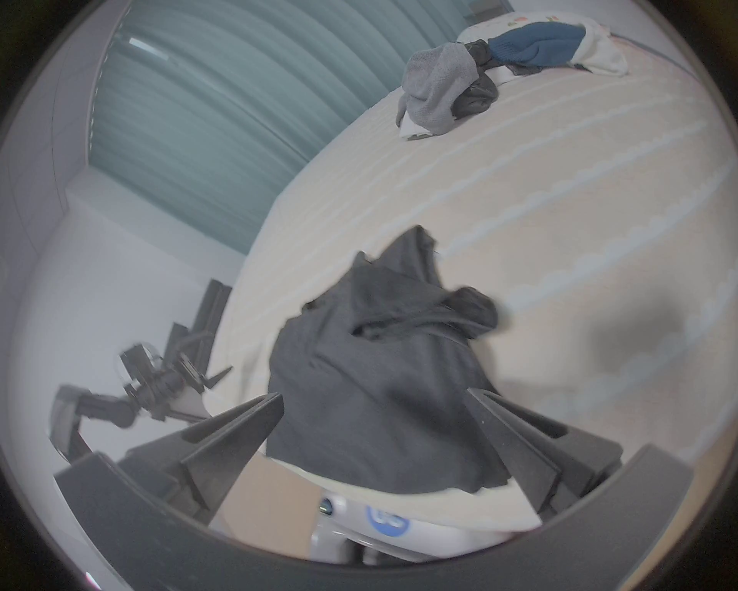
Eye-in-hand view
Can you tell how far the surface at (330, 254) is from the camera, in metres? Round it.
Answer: 0.33 metres.
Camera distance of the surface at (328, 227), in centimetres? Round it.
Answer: 39 centimetres.
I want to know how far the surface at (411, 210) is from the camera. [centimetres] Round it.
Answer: 24 centimetres.
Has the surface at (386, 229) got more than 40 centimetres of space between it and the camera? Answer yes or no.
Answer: No.
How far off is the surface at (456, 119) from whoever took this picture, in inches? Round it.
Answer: 10 inches.
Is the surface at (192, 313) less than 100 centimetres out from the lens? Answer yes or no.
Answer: No.
